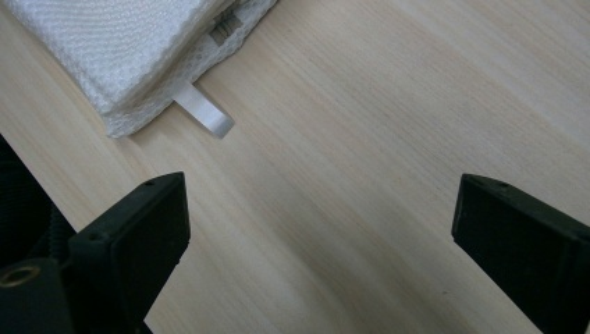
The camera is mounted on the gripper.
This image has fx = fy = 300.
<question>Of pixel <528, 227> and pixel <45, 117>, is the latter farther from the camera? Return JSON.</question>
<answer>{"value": true}</answer>
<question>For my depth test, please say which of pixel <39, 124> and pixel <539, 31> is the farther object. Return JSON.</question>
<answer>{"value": "pixel <39, 124>"}</answer>
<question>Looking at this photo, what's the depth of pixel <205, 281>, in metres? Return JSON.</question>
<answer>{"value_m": 0.141}</answer>
